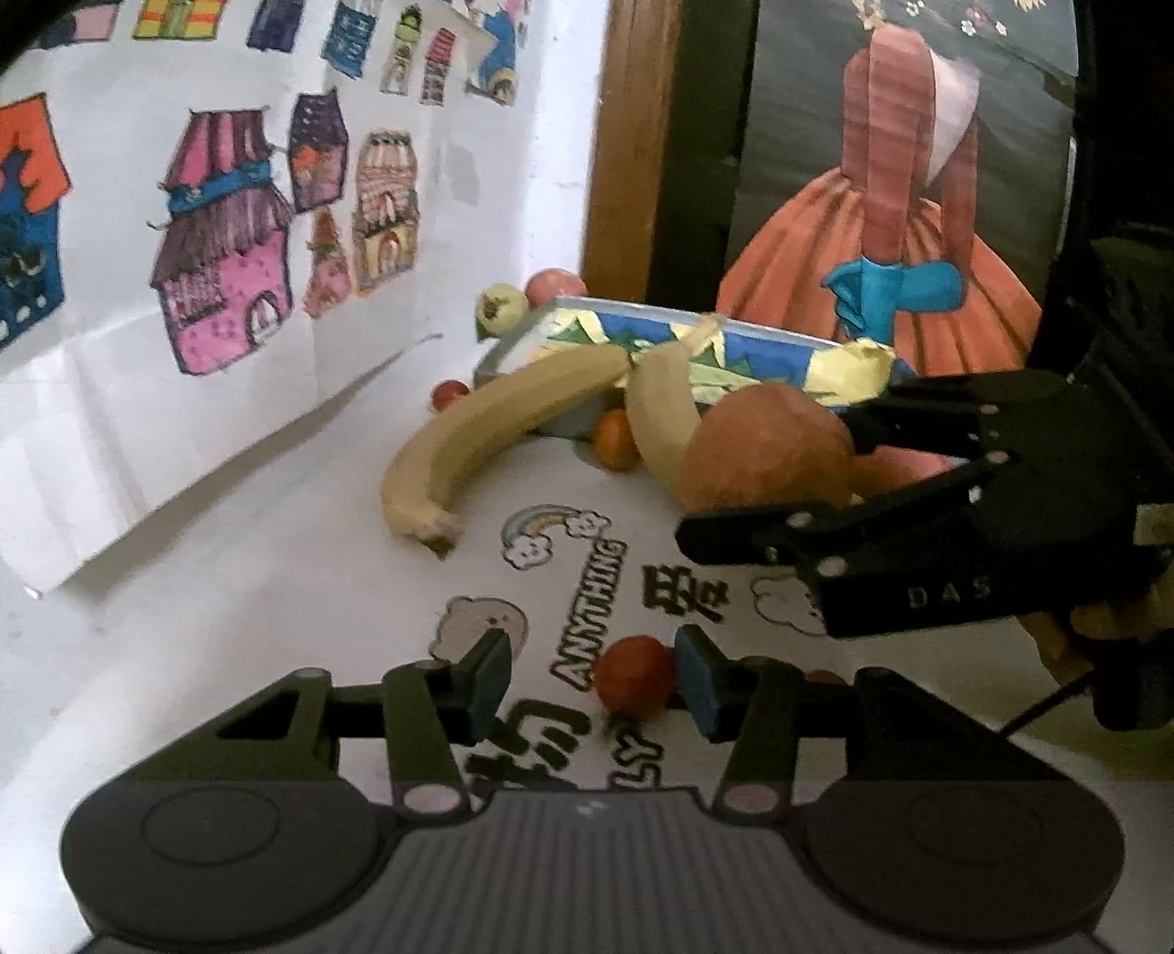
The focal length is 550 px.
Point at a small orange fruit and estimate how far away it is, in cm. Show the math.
Pixel: (615, 439)
Edge pixels: (604, 415), (622, 472)
Span in pixels = sqrt((622 - 604)^2 + (472 - 415)^2) = 60 px
Physical span: about 3.3 cm
Depth = focal length * physical span / span in pixels = 550 * 3.3 / 60 = 30.2 cm
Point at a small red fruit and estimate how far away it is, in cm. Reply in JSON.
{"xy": [635, 679], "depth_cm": 15.5}
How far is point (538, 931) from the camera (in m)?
0.037
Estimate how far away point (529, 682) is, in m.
0.176
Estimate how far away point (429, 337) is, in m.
0.400
